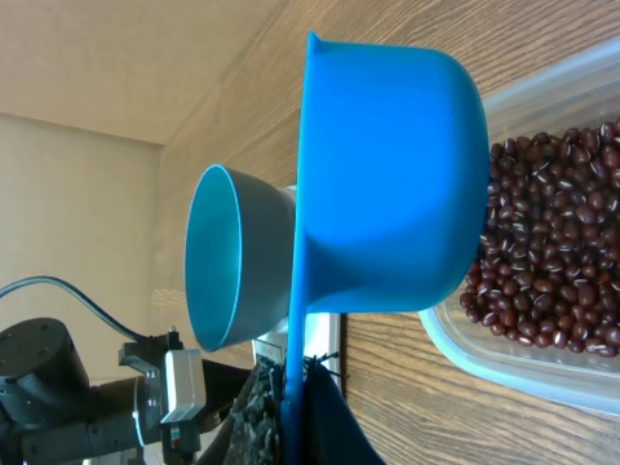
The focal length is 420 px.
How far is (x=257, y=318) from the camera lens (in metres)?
0.335

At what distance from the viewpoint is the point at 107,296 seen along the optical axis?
103.6cm

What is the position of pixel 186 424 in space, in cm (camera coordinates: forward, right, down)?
(32.3, -9.6, 14.9)

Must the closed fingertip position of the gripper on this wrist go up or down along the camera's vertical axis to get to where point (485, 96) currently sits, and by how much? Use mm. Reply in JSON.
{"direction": "up", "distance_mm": 119}

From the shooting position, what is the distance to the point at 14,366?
277 millimetres

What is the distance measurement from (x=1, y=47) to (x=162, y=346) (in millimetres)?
555

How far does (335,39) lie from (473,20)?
0.562 feet

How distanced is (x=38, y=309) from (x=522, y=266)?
1049mm

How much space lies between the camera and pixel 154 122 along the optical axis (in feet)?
2.825

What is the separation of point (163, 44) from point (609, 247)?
2.027 feet

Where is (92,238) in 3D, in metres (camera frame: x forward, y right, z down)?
(1.001, -0.527, 0.014)

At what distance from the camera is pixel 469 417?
0.253 metres

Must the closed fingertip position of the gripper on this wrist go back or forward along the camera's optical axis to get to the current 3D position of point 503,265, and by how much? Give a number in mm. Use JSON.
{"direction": "forward", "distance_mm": 97}

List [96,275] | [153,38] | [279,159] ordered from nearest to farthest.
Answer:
[279,159], [153,38], [96,275]

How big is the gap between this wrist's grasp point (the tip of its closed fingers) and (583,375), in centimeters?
12.6

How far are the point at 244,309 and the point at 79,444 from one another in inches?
6.60

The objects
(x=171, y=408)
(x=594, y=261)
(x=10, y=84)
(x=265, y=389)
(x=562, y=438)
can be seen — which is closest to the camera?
(x=265, y=389)

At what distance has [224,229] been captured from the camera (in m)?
0.441

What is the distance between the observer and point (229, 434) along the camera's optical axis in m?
0.063

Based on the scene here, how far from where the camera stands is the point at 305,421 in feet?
0.239

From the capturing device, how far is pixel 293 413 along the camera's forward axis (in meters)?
0.069

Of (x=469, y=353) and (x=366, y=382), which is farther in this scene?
(x=366, y=382)

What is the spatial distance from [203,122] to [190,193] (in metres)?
0.142

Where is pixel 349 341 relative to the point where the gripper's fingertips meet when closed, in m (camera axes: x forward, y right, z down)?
(0.264, 0.035, 0.059)

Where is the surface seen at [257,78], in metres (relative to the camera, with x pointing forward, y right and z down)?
(0.576, -0.072, -0.213)

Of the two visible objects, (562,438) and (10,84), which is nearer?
(562,438)
